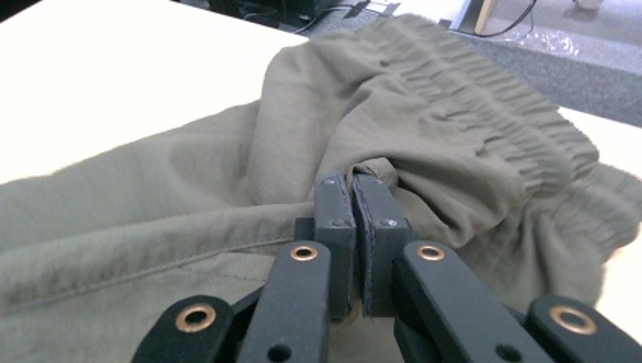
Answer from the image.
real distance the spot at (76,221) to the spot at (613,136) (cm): 33.1
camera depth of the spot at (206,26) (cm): 32.2
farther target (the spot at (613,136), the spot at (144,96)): spot at (144,96)
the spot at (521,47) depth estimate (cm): 121.3
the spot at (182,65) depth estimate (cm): 28.8
